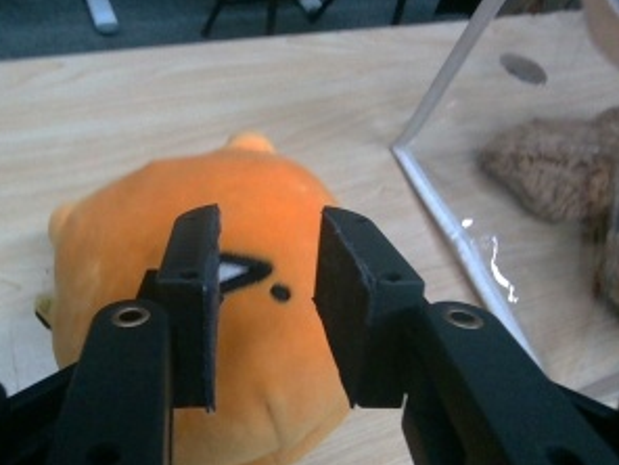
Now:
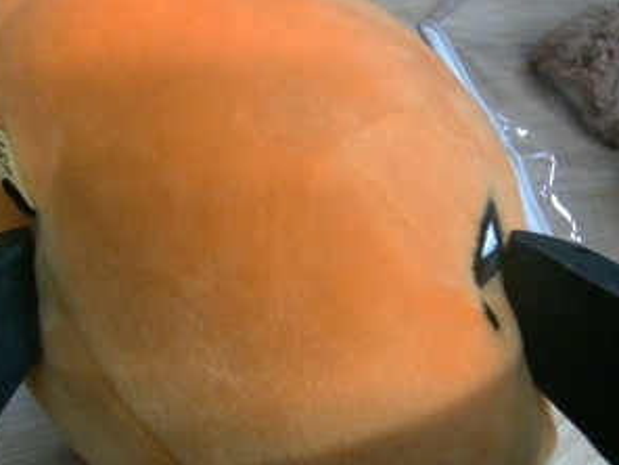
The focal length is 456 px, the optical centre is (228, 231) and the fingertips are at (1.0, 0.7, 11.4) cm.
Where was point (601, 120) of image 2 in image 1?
[535, 204]
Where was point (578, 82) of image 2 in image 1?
[513, 179]
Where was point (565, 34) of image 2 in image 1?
[497, 145]
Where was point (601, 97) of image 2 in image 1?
[530, 189]
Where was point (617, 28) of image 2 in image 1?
[531, 141]
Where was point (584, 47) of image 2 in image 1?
[511, 154]
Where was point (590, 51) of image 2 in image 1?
[516, 157]
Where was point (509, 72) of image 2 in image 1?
[463, 173]
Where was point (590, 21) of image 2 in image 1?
[513, 136]
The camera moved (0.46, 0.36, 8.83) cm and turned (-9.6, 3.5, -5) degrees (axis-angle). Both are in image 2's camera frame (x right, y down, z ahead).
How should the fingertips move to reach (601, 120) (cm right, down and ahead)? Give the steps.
In image 1: (535, 204)
Lens distortion: small
Without the rotation = (535, 204) rotated by (9.6, -3.5, 5) degrees = (506, 154)
Disparity in x = 506 - 601 = -95 px
Pixels from centre = 506 - 228 = 278 px
Depth = (focal length * move right - pixels from centre * move ahead) / disparity = (456 * 0.46 - 278 * 8.83) / (-95) = (209.76 - 2454.74) / (-95) = -2244.98 / (-95) = 23.6 cm
Right of the camera ≈ 19.6 cm
Down from the camera ≈ -5.8 cm
From the fingertips = (right, down, depth) - fingertips = (19.6, -5.8, 23.6) - (1.0, 0.7, 11.4) = (18.6, -6.5, 12.2) cm
Between the fingers? no
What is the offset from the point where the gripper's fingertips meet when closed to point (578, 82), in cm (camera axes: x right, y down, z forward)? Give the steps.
In image 1: (513, 179)
Lens distortion: small
Without the rotation = (513, 179) rotated by (9.6, -3.5, 5) degrees = (490, 127)
Disparity in x = 490 - 578 = -88 px
Pixels from centre = 490 - 228 = 262 px
Depth = (focal length * move right - pixels from centre * move ahead) / disparity = (456 * 0.46 - 262 * 8.83) / (-88) = (209.76 - 2313.46) / (-88) = -2103.7 / (-88) = 23.9 cm
Right of the camera ≈ 18.6 cm
Down from the camera ≈ -7.9 cm
From the fingertips = (right, down, depth) - fingertips = (18.6, -7.9, 23.9) - (1.0, 0.7, 11.4) = (17.6, -8.6, 12.5) cm
Between the fingers? no
